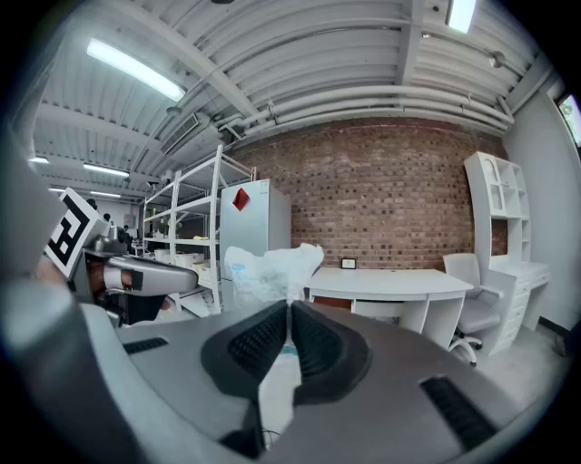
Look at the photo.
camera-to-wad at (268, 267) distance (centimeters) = 12.1
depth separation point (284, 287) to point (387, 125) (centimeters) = 112.1
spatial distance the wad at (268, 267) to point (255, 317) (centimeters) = 4.9
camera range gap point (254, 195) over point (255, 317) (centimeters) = 98.2
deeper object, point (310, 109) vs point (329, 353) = point (310, 109)
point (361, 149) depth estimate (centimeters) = 134.3
